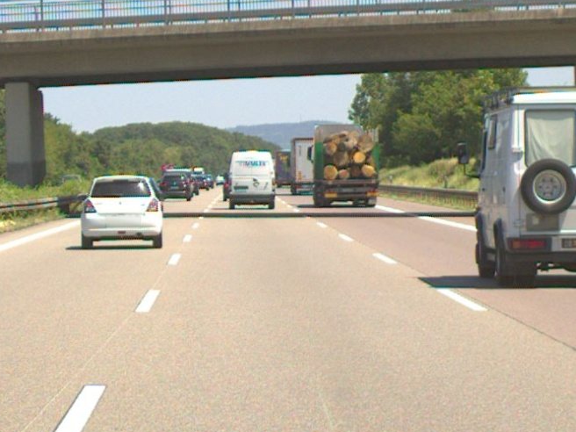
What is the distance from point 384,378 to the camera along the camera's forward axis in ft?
73.6

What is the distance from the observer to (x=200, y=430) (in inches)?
702

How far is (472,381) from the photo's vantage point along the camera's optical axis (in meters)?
21.9

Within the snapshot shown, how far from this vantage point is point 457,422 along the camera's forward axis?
60.2 ft

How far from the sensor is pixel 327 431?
1765 centimetres

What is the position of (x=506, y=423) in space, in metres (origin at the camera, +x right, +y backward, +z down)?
(1.31, -18.08, 1.24)

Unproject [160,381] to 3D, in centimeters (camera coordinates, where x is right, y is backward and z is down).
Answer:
(-93, -2175, 119)

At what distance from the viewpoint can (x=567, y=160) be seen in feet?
127

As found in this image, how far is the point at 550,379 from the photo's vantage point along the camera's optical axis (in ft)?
72.7

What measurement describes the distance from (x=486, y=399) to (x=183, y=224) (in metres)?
40.2

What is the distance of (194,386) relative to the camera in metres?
21.4

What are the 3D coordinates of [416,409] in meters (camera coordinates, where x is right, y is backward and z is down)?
(0.82, -19.25, 1.23)

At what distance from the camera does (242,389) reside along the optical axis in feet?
68.4
